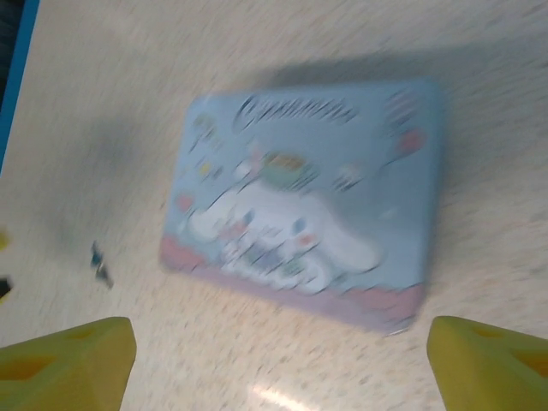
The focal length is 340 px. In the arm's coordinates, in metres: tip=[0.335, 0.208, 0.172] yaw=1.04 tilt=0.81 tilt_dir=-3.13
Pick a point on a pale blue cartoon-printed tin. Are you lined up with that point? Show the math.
Pale blue cartoon-printed tin: at (303, 197)
Where the gripper would land if lowered vertically: (362, 309)
Gap right in the image ≈ -0.029 m
Gap up in the image ≈ 0.061 m
Image right, in the arm's axes = (cos(yaw), sin(yaw)) = (cos(1.04), sin(1.04)) = (0.506, 0.862)
Image up, in the arm's axes = (-sin(yaw), cos(yaw)) = (-0.862, 0.506)
Move = gap right · image right + gap up · image up = -0.029 · (0.506, 0.862) + 0.061 · (-0.862, 0.506) = (-0.067, 0.006) m
Target = tip + move = (0.335, 0.208) + (-0.067, 0.006) = (0.268, 0.214) m
Distance to move = √((-0.067)² + 0.006²) = 0.067 m
Lined up (within 0.02 m)? 0.067 ≥ 0.02, so no
